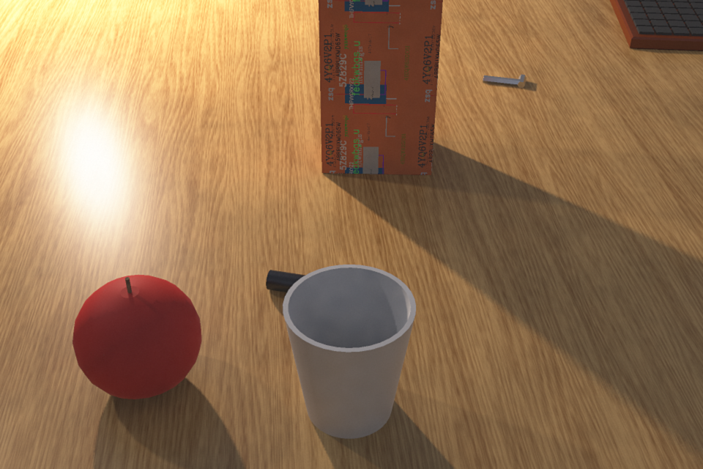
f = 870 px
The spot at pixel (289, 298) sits 19.3 inches from the camera.
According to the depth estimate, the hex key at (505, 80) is 34.7 inches from the camera.
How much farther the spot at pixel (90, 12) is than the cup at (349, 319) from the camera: 20.1 inches.
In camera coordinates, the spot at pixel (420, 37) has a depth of 26.5 inches.
